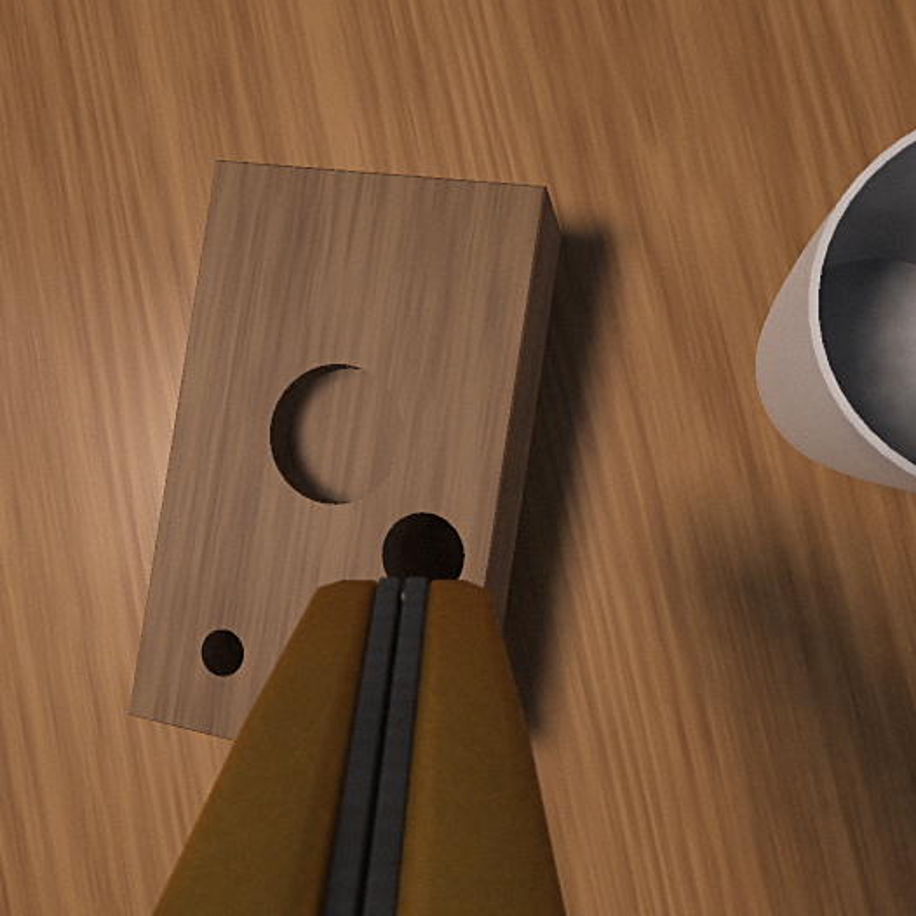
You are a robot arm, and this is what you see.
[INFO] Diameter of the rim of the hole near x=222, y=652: 1.0 centimeters
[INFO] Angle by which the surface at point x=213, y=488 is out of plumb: 90°
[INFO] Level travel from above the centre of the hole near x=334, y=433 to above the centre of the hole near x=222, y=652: 5.4 centimeters
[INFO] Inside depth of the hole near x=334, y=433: 0.8 centimeters
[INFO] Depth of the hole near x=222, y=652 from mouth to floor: 1.1 centimeters
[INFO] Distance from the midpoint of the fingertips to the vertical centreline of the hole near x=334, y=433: 4.3 centimeters
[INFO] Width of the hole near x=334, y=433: 3.0 centimeters
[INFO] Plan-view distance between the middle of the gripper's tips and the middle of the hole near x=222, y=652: 6.7 centimeters
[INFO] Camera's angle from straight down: 13°
